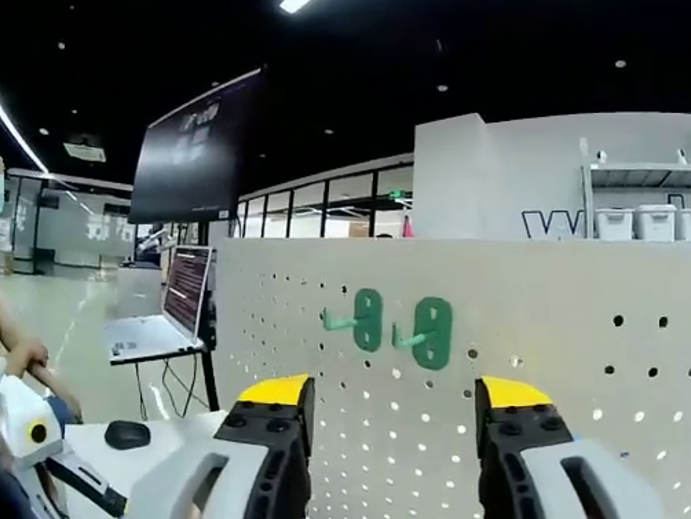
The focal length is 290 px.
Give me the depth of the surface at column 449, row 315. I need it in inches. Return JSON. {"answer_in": 6}
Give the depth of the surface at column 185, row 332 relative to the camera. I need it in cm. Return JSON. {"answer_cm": 69}
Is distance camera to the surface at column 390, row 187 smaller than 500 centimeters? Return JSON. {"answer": true}
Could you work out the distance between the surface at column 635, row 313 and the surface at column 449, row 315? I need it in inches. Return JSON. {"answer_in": 4}
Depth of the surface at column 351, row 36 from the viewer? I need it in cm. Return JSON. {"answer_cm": 198}
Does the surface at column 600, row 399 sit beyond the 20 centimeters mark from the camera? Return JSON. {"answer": false}
